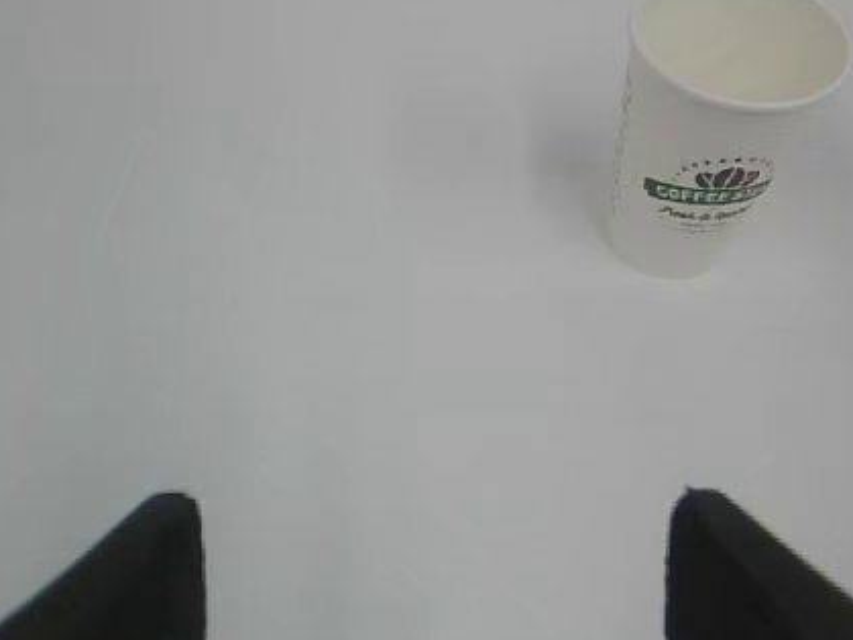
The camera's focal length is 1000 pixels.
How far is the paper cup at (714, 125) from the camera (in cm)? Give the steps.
Physical size: about 7.5 cm
Edge pixels: (627, 66), (777, 168)
Apparent size = sqrt((777 - 627)^2 + (168 - 66)^2) = 181 px
Distance = focal length * physical size / apparent size = 1000 * 7.5 / 181 = 41.4 cm
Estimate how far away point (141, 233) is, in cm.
46.8
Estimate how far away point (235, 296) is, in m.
0.448
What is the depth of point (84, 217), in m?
0.472
